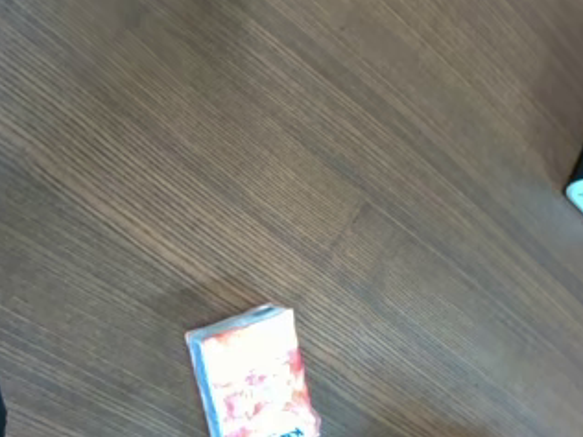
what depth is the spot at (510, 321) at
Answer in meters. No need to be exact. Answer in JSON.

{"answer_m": 0.41}

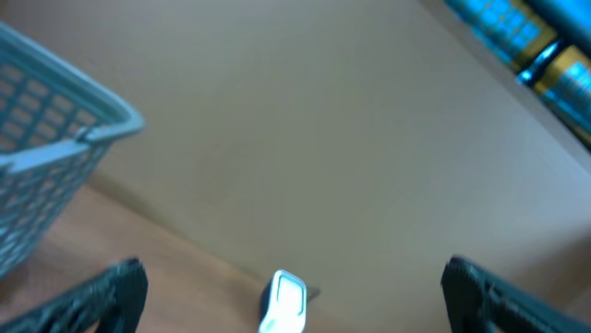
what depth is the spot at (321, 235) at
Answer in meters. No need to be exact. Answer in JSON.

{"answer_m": 0.75}

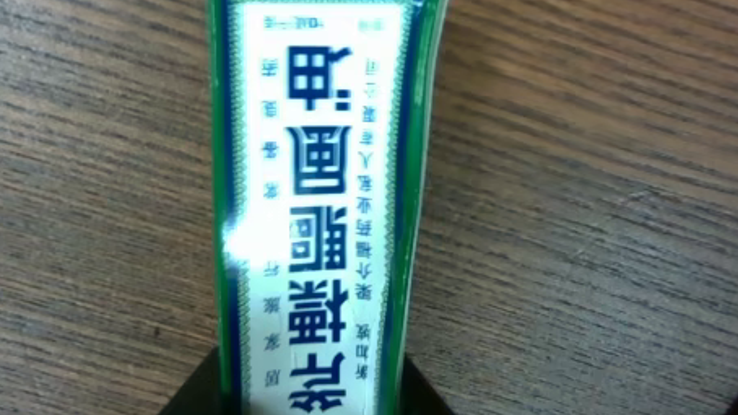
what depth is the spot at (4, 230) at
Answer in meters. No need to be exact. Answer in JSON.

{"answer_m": 0.09}

